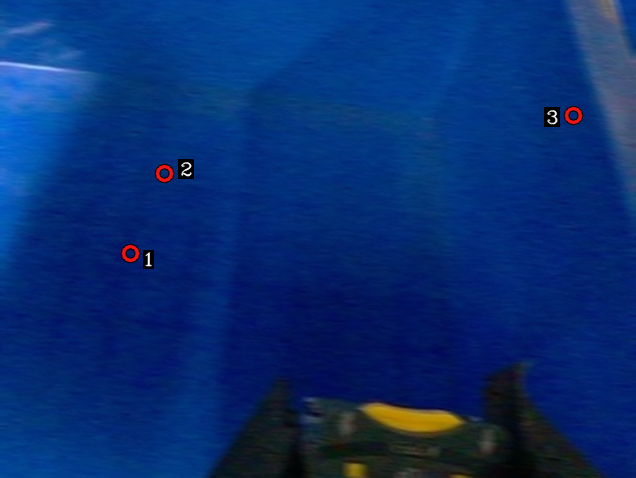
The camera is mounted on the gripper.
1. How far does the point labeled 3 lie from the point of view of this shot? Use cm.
The camera is 24.8 centimeters from the point labeled 3.
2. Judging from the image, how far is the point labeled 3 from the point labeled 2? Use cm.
About 24.3 centimeters apart.
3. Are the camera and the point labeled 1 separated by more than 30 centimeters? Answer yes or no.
Yes
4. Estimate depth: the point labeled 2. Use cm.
The point labeled 2 sits about 39.3 centimeters away.
